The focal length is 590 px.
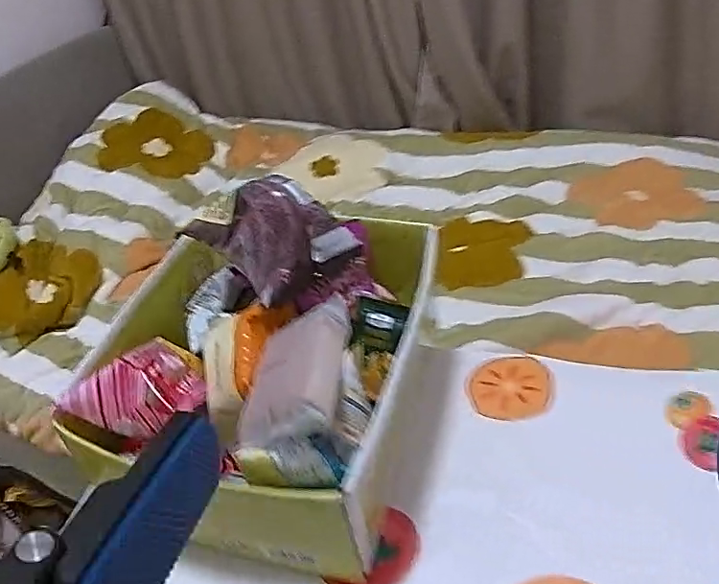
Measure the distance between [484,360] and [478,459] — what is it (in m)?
0.10

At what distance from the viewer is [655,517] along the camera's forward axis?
33.2 cm

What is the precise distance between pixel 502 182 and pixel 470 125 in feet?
1.04

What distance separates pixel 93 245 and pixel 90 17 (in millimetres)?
807

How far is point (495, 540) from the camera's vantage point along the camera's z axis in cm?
35.0

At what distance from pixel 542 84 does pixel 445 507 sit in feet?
3.72

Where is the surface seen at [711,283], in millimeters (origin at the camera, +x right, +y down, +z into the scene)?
(487, -6, 715)

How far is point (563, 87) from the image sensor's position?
1.22 m

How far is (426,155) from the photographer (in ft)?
3.73

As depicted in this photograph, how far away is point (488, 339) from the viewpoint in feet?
2.28

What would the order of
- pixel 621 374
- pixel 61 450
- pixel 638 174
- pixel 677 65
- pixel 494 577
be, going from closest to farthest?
1. pixel 494 577
2. pixel 621 374
3. pixel 61 450
4. pixel 638 174
5. pixel 677 65

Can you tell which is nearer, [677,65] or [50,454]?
[50,454]

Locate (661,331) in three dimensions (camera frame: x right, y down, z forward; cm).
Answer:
(37.9, 5.5, 67.4)

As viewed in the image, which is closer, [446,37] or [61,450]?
[61,450]

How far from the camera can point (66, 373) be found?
79.0 cm

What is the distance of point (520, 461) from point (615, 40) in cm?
107.0

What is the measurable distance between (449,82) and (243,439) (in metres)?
1.09

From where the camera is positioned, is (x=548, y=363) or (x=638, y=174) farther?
(x=638, y=174)

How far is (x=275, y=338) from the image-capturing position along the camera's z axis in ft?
1.19

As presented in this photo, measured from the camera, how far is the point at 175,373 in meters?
0.38

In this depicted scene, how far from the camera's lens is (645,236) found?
831 mm

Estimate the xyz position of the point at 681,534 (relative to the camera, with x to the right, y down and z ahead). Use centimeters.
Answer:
(19.9, 16.2, 31.6)

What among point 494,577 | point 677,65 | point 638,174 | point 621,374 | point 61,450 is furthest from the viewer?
point 677,65
